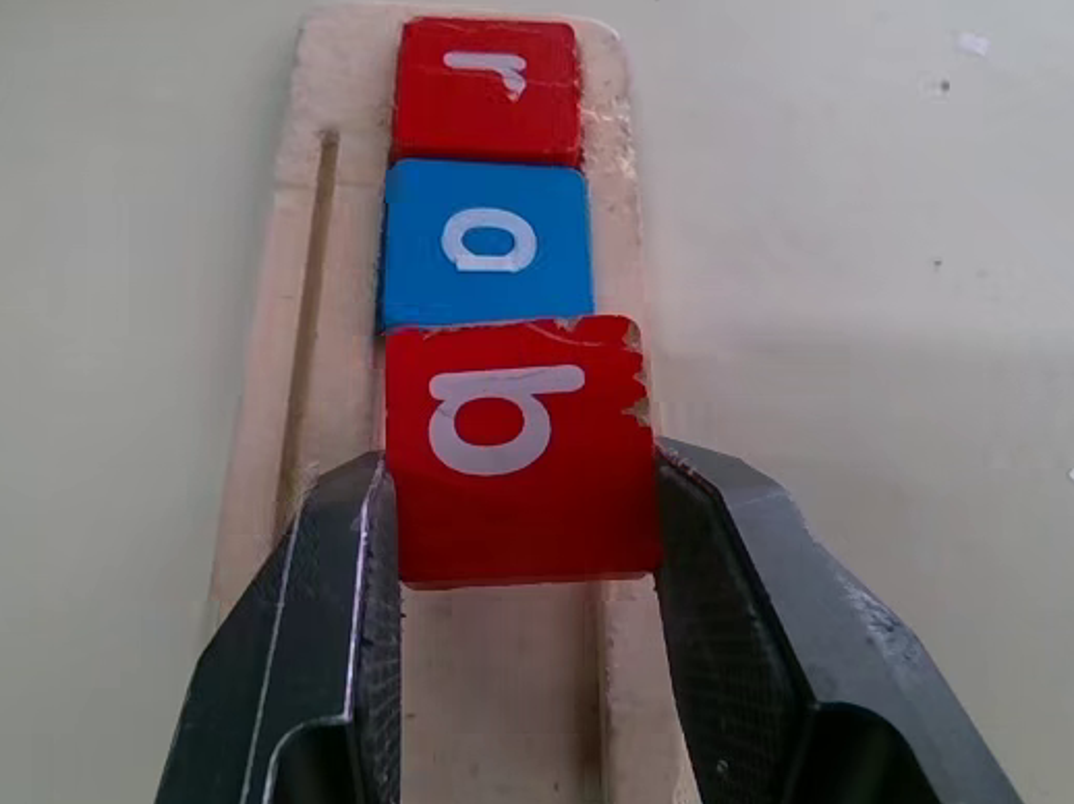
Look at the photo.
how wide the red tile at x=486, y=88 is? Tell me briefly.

Maybe 29 mm.

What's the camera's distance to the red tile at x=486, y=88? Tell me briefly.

Looks like 129 mm.

